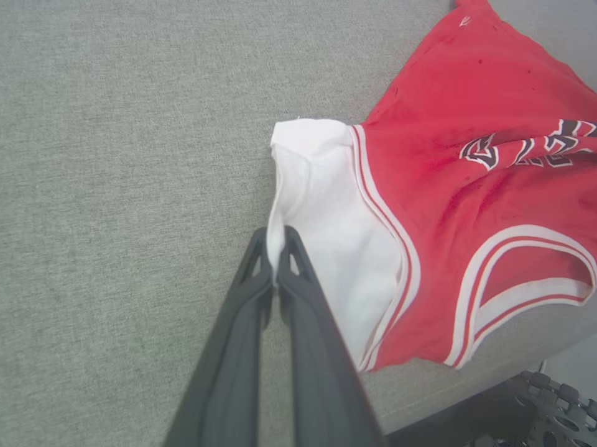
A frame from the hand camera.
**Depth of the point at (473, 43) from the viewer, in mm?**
286 mm

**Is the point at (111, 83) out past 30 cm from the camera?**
no

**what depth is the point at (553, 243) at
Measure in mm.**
240 mm

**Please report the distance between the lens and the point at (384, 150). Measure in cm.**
21.2 cm

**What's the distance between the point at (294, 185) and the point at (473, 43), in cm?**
26.3 cm

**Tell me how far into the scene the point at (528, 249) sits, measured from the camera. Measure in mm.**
235 mm

